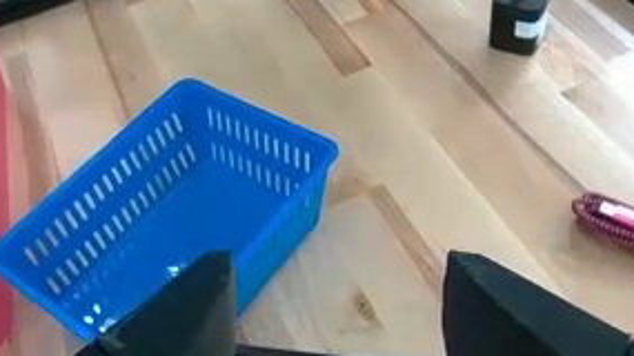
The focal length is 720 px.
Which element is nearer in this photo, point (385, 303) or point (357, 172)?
point (385, 303)

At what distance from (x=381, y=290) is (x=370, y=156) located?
0.311 feet

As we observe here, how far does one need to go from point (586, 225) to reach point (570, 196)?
2.4 cm

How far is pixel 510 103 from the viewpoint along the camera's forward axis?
18.17 inches

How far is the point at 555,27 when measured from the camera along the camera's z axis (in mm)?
504

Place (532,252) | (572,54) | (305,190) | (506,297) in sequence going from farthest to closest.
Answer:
1. (572,54)
2. (532,252)
3. (305,190)
4. (506,297)

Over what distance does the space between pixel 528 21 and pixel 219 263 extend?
1.352 ft

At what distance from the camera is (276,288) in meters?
0.39

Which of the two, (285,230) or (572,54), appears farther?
(572,54)

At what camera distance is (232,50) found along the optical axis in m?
0.53

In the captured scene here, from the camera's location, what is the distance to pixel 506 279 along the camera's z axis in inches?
3.78

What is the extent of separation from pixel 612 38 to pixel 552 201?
0.15 meters

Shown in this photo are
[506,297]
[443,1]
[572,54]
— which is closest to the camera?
[506,297]

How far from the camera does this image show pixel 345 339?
0.36 m

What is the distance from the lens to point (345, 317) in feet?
1.22

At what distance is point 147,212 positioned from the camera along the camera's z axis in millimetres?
424

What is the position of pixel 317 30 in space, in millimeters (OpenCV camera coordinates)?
(0, -108, 531)

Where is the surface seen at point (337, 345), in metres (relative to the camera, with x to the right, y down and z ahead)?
(0.010, 0.083, 0.363)

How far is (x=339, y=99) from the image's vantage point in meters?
0.48

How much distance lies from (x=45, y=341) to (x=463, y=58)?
0.32m

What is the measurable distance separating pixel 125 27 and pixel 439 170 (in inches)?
10.96

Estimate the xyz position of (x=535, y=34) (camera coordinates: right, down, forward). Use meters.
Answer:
(0.141, -0.093, 0.475)

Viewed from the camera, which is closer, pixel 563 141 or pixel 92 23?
pixel 563 141
